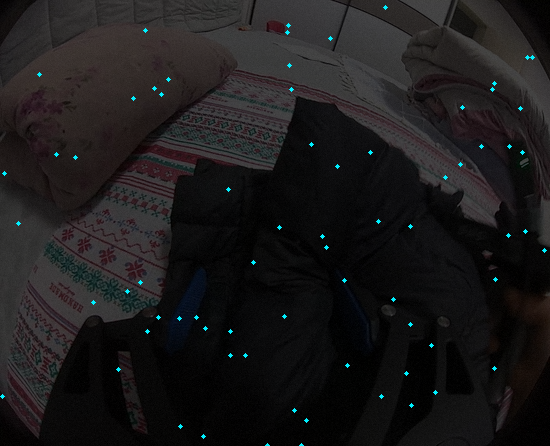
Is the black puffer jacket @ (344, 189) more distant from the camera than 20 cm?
nope
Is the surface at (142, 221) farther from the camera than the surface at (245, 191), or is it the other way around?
the surface at (142, 221)
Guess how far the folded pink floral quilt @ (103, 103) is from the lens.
12.5 cm
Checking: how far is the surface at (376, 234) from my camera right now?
11.8 cm
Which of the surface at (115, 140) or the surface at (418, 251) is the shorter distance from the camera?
the surface at (418, 251)
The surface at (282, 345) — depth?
8.0 cm
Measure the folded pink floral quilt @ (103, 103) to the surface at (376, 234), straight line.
24.4 cm
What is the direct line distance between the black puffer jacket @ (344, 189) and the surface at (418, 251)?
6.6 cm
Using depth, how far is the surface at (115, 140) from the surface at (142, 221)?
8.5 cm
